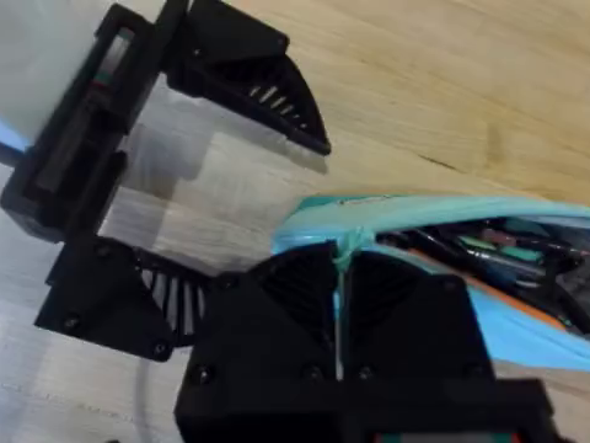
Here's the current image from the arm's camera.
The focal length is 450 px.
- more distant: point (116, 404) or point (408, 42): point (408, 42)
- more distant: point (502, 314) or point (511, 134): point (511, 134)
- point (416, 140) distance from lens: 33.6 centimeters
